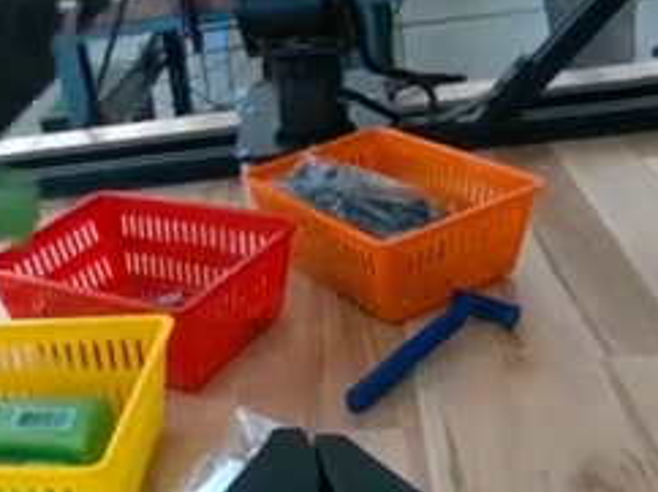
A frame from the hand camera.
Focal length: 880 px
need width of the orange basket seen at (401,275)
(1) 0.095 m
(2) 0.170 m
2
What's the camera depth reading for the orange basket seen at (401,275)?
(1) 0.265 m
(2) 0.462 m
2
